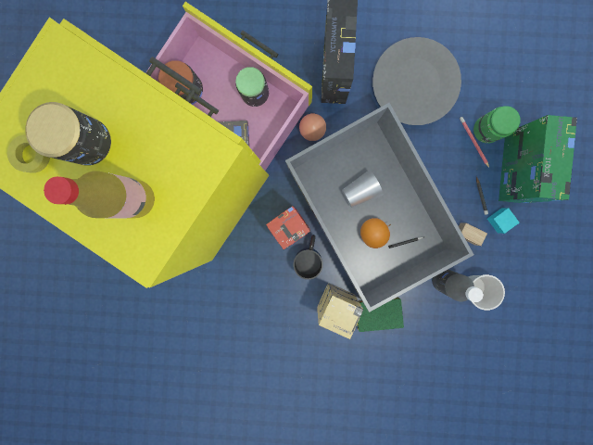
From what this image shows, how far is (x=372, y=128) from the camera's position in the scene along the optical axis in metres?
1.206

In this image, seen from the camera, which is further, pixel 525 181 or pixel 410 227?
pixel 410 227

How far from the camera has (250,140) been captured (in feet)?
3.957

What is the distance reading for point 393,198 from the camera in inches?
47.48

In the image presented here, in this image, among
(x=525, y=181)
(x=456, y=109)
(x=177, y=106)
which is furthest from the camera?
(x=456, y=109)

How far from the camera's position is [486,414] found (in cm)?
120.8

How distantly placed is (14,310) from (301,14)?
3.488ft

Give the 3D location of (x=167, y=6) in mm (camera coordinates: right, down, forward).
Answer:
(-331, -552, 1220)

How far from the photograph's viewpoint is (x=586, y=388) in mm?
1201

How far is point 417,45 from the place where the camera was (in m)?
1.189

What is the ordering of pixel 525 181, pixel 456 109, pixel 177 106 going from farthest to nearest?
1. pixel 456 109
2. pixel 525 181
3. pixel 177 106

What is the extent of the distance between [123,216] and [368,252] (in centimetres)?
69.4

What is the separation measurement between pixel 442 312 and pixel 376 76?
618 millimetres

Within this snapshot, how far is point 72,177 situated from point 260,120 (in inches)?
22.07

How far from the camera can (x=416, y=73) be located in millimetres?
1200

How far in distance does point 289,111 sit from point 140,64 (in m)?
0.404

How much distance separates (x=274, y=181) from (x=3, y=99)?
62.6 centimetres

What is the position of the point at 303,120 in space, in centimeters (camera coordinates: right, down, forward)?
(1.7, -24.7, 115.9)

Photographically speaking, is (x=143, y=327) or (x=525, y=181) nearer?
(x=525, y=181)

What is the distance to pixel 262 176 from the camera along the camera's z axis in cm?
112.4

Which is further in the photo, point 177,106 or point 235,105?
point 235,105

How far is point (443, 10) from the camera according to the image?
1.201m

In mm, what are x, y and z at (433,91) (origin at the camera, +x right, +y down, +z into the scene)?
(344, -330, 1200)
